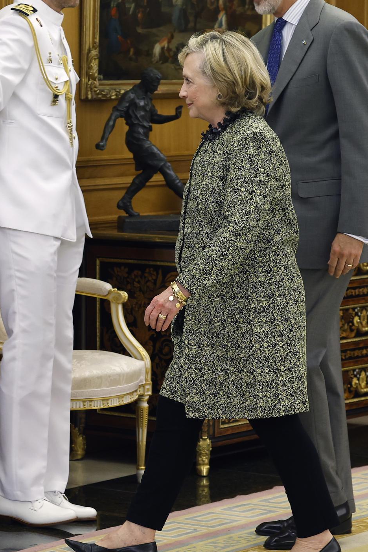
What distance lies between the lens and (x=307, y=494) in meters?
6.59

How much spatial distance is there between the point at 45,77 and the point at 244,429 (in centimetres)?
261

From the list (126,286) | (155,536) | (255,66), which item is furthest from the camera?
(126,286)

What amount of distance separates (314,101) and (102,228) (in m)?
3.67

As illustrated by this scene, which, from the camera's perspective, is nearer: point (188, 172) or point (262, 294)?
point (262, 294)

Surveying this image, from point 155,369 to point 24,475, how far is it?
7.10 ft

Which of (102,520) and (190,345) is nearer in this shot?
(190,345)

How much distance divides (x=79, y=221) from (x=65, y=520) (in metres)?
1.12

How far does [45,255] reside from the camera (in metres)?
8.02

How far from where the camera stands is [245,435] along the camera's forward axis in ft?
33.4

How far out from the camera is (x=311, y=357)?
7498 millimetres

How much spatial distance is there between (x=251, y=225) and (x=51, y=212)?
1.84m

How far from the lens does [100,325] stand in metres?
10.5

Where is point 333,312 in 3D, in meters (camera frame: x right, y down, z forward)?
(0.49, 0.12, 7.59)

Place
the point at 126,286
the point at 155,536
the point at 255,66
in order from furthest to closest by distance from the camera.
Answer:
the point at 126,286
the point at 155,536
the point at 255,66

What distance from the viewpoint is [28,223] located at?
7.94 metres

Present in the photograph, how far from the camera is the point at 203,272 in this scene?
6.30 meters

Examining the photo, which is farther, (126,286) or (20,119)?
(126,286)

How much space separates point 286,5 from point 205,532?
183 cm

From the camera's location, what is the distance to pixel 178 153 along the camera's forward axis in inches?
476

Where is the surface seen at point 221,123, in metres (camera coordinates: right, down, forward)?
(0.11, -0.43, 6.58)

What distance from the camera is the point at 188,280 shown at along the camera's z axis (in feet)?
20.7

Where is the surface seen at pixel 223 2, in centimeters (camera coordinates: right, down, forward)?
(21, -143, 1214)
